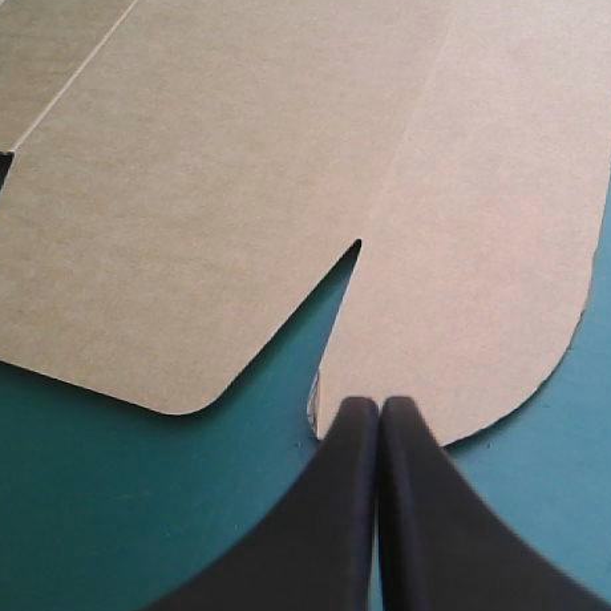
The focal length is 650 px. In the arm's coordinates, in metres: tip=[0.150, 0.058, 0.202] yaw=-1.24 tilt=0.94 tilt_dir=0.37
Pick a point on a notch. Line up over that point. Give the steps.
Notch: pixel (347, 267)
Going straight down, the gripper lands at: (390, 562)
Gap right in the picture: about -0.019 m
Gap up in the picture: about 0.118 m
Picture right, in the arm's axes = (cos(yaw), sin(yaw)) = (cos(-1.24), sin(-1.24)) = (0.325, -0.946)
Picture up, in the arm's axes = (-sin(yaw), cos(yaw)) = (0.946, 0.325)
Move = gap right * picture right + gap up * picture up = -0.019 * (0.325, -0.946) + 0.118 * (0.946, 0.325) = (0.105, 0.056) m
New position = tip + move = (0.150, 0.058) + (0.105, 0.056) = (0.255, 0.114) m
Length of the move = sqrt(0.105^2 + 0.056^2) = 0.119 m
Lined up already (within 0.02 m)? 0.119 >= 0.02, so no
